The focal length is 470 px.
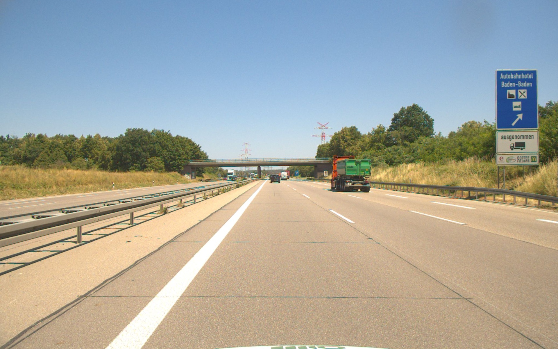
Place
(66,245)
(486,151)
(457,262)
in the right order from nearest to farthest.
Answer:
(457,262)
(66,245)
(486,151)

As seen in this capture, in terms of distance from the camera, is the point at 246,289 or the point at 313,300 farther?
the point at 246,289

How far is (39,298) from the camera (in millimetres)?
5808

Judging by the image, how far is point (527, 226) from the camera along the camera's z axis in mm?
14855

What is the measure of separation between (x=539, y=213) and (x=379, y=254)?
14.1m

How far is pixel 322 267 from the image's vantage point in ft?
25.6

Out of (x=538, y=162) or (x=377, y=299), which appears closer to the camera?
(x=377, y=299)

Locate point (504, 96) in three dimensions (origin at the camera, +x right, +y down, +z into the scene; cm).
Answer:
(1560, -508, 3313)

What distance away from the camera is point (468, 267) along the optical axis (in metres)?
7.94

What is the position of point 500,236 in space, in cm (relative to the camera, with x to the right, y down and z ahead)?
(561, 161, 1217)

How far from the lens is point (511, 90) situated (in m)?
33.1

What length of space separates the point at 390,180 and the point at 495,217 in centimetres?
4768

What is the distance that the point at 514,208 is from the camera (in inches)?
932

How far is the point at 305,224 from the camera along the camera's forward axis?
47.8 feet

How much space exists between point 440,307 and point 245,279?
274cm

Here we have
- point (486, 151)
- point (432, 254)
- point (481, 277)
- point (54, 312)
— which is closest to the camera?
point (54, 312)

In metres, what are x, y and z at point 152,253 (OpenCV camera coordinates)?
(-2.52, 1.50, 9.02)

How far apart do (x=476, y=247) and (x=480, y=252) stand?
64 cm

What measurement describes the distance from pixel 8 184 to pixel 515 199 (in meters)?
44.6

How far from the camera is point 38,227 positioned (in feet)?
26.0

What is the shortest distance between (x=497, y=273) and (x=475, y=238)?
446cm

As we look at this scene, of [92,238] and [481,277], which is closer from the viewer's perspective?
[481,277]

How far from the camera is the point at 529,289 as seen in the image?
649 cm
